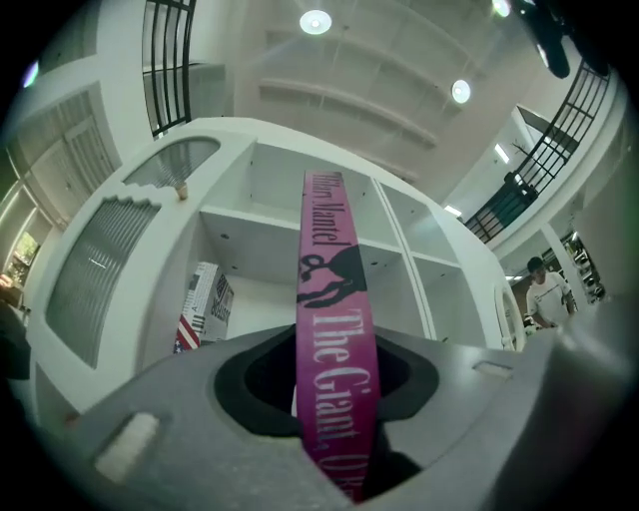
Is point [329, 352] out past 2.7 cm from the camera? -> yes
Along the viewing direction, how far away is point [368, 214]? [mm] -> 453 mm
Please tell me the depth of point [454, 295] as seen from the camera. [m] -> 0.377 m
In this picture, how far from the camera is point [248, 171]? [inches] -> 15.3 in
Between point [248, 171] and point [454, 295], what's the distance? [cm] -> 74.5 cm
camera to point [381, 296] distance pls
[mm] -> 336 mm
